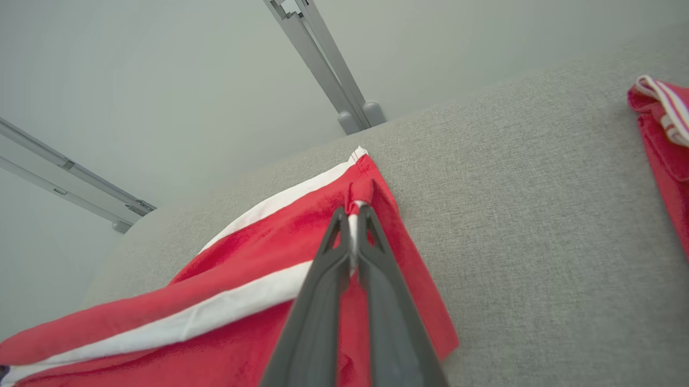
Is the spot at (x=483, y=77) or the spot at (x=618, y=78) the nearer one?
the spot at (x=618, y=78)
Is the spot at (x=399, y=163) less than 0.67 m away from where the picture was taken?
yes
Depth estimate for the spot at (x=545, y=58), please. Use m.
0.490 m
